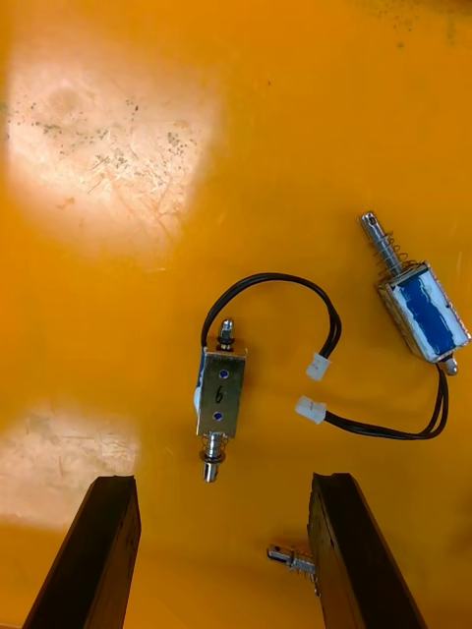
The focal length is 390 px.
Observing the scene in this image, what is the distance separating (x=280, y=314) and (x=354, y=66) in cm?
8.2

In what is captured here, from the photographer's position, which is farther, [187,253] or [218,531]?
[218,531]

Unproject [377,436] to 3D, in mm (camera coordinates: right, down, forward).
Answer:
(57, 50, 145)

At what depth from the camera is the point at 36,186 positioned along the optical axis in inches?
4.97

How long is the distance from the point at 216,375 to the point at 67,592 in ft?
0.217

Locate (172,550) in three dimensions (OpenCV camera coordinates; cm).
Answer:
(-2.2, 10.0, 15.6)

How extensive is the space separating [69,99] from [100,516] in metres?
0.123

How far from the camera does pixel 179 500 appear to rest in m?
0.151

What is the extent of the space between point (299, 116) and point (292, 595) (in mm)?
186

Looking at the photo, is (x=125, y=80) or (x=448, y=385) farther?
(x=448, y=385)

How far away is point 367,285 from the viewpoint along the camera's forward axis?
133 millimetres

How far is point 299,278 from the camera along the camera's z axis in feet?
0.433

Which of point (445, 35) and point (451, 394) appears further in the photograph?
point (451, 394)

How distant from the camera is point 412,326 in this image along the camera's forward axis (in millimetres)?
125

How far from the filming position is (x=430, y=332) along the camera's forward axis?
0.124m

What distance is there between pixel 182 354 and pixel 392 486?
3.84 inches

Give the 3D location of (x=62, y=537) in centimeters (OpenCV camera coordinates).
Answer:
(-6.7, 9.4, 15.5)

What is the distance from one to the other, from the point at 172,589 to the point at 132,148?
173 mm

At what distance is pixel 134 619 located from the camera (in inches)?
6.43

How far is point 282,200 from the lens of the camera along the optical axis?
0.128 meters

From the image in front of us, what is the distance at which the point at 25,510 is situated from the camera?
0.152m
